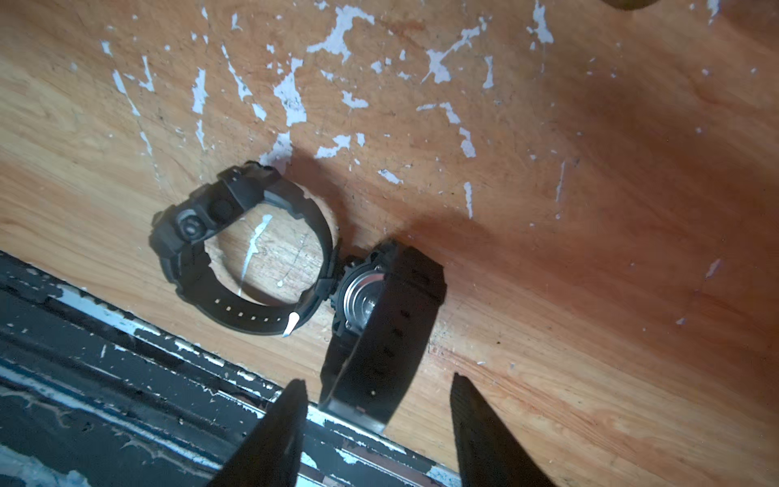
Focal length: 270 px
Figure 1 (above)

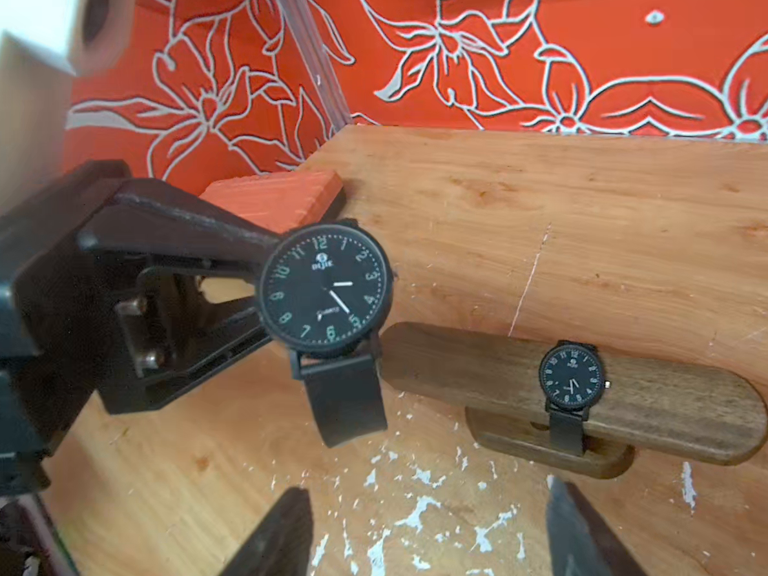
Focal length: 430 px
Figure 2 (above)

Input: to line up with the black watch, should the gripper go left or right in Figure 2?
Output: right
